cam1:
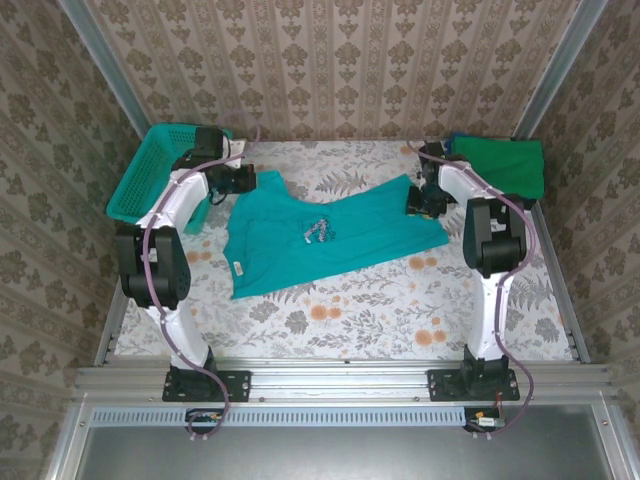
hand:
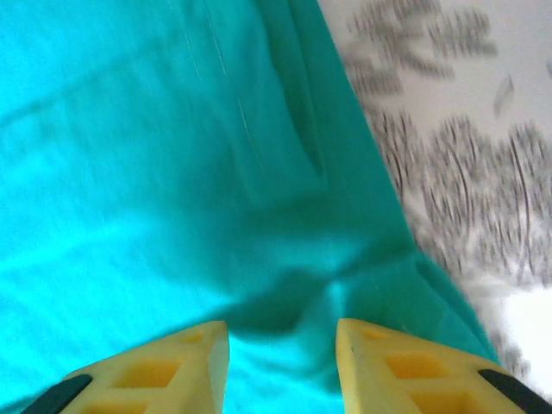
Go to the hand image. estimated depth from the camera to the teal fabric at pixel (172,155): 95 mm
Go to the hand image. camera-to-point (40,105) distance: 96 mm
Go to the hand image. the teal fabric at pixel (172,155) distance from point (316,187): 41 mm
